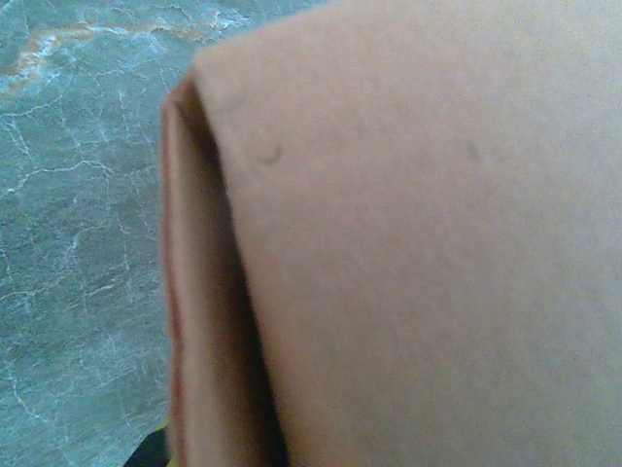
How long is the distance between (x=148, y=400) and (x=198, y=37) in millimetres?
154

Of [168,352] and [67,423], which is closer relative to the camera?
[67,423]

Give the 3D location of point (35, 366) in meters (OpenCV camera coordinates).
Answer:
(-0.091, 0.044, 0.128)

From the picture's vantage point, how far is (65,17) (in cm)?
13.3

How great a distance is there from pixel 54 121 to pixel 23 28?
0.030 m

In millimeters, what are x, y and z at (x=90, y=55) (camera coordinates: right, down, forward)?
(-79, -65, 138)

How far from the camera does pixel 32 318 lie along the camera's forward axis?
12.7cm

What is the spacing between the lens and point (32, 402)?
127 millimetres

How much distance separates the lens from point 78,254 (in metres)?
0.136

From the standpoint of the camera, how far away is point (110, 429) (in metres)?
0.143

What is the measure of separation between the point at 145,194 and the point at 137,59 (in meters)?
0.053

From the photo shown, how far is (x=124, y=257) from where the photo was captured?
0.480 ft

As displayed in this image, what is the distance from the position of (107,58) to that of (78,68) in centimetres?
1.1

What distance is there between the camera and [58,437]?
132 mm

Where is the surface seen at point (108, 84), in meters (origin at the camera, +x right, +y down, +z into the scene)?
(-0.074, -0.056, 0.142)

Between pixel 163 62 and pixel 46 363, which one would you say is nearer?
pixel 46 363

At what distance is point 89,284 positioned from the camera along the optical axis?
138 millimetres

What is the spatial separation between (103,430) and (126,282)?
0.055 metres

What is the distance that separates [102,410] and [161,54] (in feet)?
0.461

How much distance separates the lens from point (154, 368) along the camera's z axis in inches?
6.04

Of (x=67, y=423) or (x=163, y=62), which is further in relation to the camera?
(x=163, y=62)
